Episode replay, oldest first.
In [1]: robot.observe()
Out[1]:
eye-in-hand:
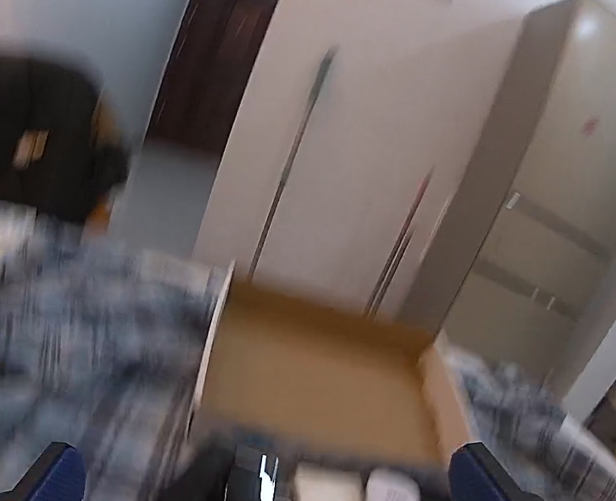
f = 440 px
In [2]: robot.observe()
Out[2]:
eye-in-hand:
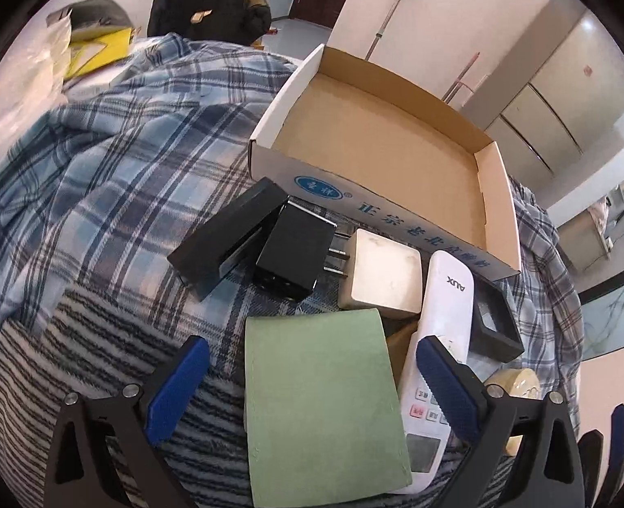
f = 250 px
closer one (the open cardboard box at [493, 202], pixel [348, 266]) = pixel [348, 266]
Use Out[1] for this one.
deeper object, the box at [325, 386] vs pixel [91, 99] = pixel [91, 99]
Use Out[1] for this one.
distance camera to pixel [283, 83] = 1.66 meters
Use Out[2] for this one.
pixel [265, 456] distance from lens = 0.08 meters
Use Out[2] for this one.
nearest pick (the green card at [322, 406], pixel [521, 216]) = the green card at [322, 406]
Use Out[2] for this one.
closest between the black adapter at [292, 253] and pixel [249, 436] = pixel [249, 436]
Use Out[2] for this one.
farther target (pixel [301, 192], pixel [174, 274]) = pixel [301, 192]
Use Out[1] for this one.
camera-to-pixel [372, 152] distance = 1.74 meters
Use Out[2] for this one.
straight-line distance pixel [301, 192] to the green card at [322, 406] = 0.13 meters
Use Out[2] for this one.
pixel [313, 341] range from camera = 0.11 meters
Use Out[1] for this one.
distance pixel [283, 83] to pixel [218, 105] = 2.73 meters
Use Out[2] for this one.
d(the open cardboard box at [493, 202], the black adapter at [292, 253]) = 0.24 meters
